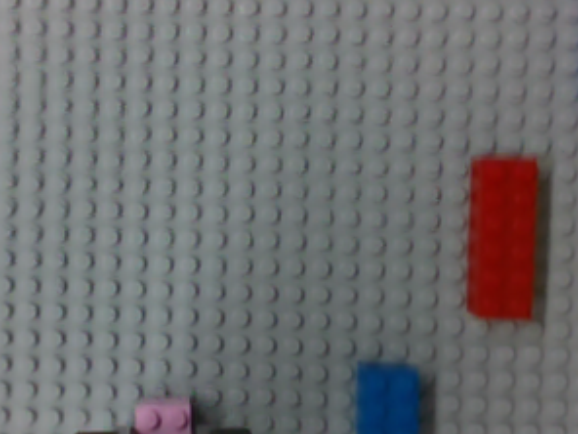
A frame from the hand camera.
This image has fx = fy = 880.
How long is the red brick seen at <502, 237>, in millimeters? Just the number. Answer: 45
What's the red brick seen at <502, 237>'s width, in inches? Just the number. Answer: 0.7
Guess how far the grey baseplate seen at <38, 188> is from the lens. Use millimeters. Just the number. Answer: 259
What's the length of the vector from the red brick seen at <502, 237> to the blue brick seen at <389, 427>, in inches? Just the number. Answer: 2.5
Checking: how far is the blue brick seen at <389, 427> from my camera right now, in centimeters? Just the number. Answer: 25.3
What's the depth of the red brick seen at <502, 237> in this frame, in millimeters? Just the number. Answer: 250
